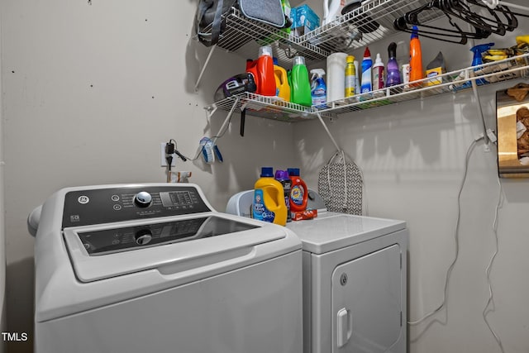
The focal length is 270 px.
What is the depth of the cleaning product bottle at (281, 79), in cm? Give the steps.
Opposite edges: (276, 58), (280, 98)
Real size ≈ 28.2 cm
Apparent size = √((280 - 276)² + (98 - 58)²) = 40 px
Distance = focal length · real size / apparent size = 270 · 28.2 / 40 = 190.3 cm
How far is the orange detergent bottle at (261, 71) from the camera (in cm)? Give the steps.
Opposite edges: (262, 46), (269, 96)
Real size ≈ 33.0 cm
Apparent size = √((269 - 262)² + (96 - 46)²) = 50 px
Distance = focal length · real size / apparent size = 270 · 33.0 / 50 = 178.2 cm
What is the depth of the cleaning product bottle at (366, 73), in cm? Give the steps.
Opposite edges: (367, 47), (366, 93)
Real size ≈ 29.9 cm
Apparent size = √((367 - 366)² + (93 - 47)²) = 46 px
Distance = focal length · real size / apparent size = 270 · 29.9 / 46 = 175.5 cm
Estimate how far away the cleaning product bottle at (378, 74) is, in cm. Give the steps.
Opposite edges: (378, 53), (378, 90)
Real size ≈ 23.5 cm
Apparent size = 90 - 53 = 37 px
Distance = focal length · real size / apparent size = 270 · 23.5 / 37 = 171.5 cm
